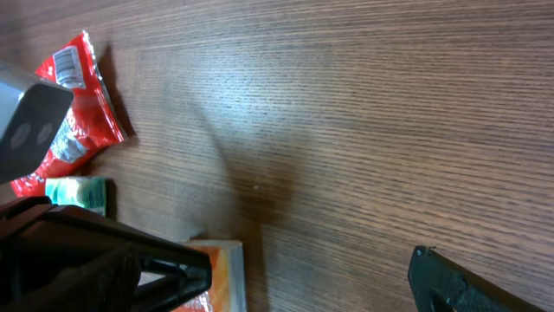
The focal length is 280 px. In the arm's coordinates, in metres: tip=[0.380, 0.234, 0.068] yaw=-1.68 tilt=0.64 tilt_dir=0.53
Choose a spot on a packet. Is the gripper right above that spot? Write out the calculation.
Packet: pixel (91, 131)
Where the gripper would land: (328, 222)
Offset right in the image ≈ -0.189 m
Offset up in the image ≈ 0.063 m
Image right, in the arm's axes = (cos(yaw), sin(yaw)) = (cos(-1.68), sin(-1.68)) = (-0.109, -0.994)
Image up, in the arm's axes = (-sin(yaw), cos(yaw)) = (0.994, -0.109)
Move = offset right × image right + offset up × image up = -0.189 × (-0.109, -0.994) + 0.063 × (0.994, -0.109) = (0.083, 0.181) m
Target = tip + move = (0.380, 0.234) + (0.083, 0.181) = (0.463, 0.415) m
Distance to move = √(0.083² + 0.181²) = 0.199 m
Lined up (within 0.02 m)? 0.199 ≥ 0.02, so no
